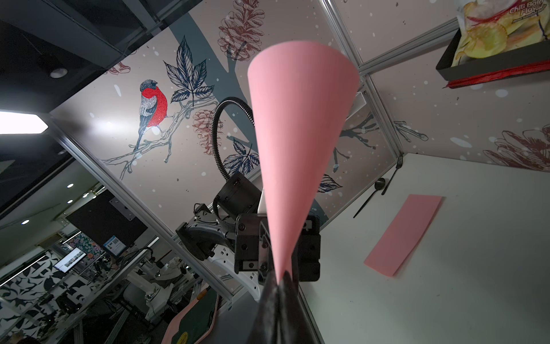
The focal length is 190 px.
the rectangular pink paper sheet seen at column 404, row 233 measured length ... 30.2 cm
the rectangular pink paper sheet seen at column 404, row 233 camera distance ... 60.1 cm
